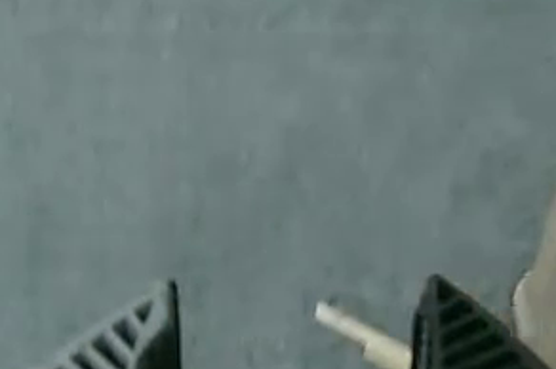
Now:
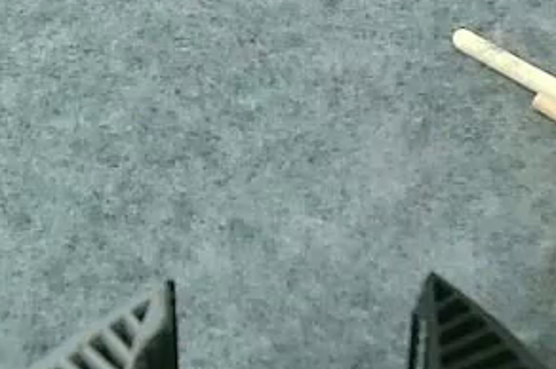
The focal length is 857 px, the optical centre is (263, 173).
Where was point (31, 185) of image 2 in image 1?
out of view
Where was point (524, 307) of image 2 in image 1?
out of view
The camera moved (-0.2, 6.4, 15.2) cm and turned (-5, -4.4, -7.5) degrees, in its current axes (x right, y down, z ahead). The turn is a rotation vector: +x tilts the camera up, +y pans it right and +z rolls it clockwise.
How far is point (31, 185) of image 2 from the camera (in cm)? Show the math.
In image 1: out of view, so can't triangulate
Depth ≈ 19.9 cm
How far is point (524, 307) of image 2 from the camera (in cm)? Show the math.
In image 1: out of view, so can't triangulate
Depth ≈ 17.6 cm
